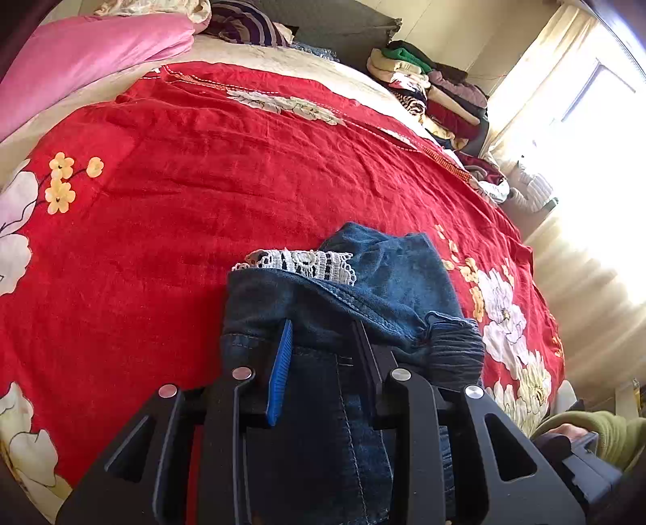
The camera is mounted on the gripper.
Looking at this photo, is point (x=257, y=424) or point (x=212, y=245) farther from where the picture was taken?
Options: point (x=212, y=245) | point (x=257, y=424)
point (x=212, y=245)
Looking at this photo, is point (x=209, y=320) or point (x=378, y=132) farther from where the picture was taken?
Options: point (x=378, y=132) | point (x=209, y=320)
point (x=378, y=132)
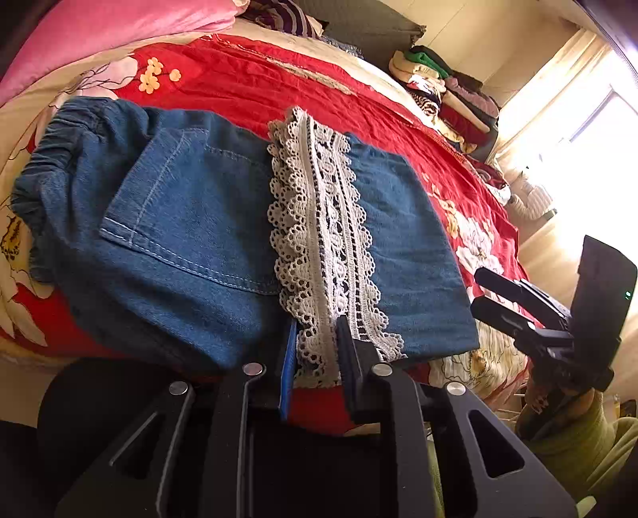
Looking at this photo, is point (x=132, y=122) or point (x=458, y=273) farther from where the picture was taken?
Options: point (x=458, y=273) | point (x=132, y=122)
point (x=458, y=273)
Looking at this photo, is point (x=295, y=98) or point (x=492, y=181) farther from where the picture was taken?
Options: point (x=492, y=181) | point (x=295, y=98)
point (x=492, y=181)
